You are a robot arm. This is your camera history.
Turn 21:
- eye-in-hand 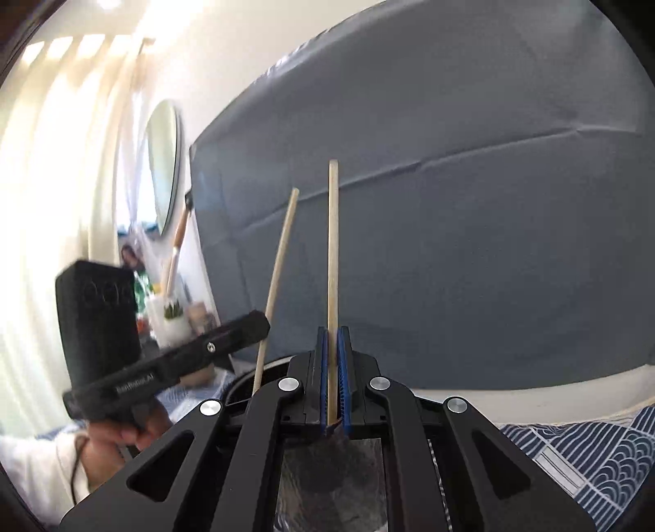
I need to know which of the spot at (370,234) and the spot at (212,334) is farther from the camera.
spot at (370,234)
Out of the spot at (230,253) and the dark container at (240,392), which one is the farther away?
spot at (230,253)
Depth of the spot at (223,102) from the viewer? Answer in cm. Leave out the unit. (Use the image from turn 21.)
46.9
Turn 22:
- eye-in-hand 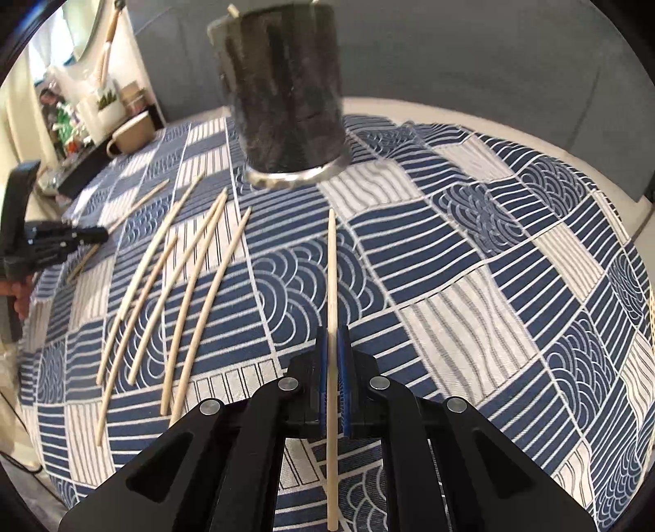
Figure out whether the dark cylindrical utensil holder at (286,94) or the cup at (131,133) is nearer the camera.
dark cylindrical utensil holder
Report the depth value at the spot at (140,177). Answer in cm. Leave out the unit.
30.1
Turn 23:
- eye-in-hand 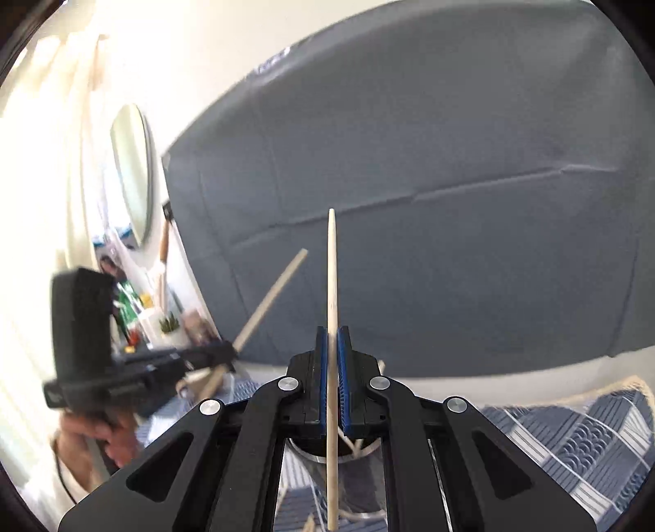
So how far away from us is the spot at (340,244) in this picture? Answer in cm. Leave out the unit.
37.9
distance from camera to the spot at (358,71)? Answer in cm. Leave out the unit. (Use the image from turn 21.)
27.6
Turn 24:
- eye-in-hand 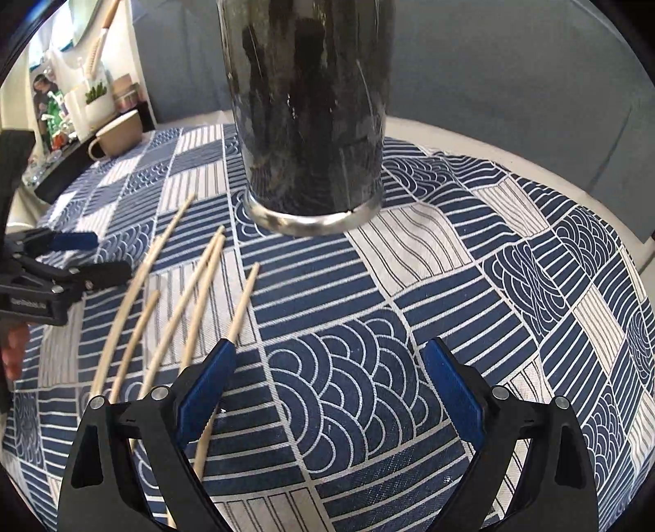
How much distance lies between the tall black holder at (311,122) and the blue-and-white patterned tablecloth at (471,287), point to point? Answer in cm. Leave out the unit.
13.7
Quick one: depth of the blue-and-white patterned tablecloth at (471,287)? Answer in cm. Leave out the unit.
14.4
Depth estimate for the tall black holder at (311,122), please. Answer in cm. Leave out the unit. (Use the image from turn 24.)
11.8
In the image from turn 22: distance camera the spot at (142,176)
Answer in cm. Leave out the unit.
29.9
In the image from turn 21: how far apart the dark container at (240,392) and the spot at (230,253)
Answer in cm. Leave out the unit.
42.8
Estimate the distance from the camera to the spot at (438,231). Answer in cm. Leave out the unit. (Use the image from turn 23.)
30.4
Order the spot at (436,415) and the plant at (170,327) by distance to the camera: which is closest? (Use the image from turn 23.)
spot at (436,415)
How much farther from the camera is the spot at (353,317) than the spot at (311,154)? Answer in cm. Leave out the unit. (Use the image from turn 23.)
7.1
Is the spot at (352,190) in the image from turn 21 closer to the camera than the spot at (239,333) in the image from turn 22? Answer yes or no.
No.
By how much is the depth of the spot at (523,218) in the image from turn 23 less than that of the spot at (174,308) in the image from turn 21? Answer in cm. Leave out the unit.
36.6
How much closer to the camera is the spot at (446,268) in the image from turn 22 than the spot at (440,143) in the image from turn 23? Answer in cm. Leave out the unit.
10.6
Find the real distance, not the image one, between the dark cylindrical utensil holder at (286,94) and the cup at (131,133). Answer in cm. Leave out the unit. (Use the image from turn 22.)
45.5
